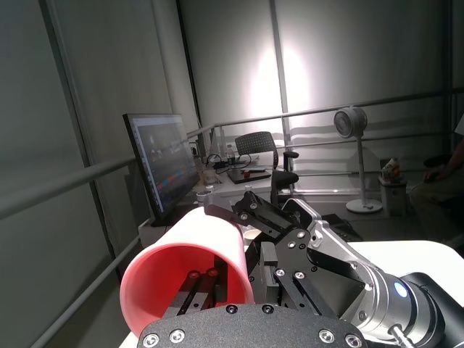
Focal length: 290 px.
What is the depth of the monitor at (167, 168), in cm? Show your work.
Actual size ≈ 35.9 cm
Edge pixels: (151, 114), (178, 202)
Size in the image = √((178 - 151)² + (202 - 114)²) = 92 px
Depth = focal length × actual size / size in the image = 290 × 35.9 / 92 = 113.2 cm
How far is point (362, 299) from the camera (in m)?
0.231
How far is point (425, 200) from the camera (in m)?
1.943
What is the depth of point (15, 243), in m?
0.839
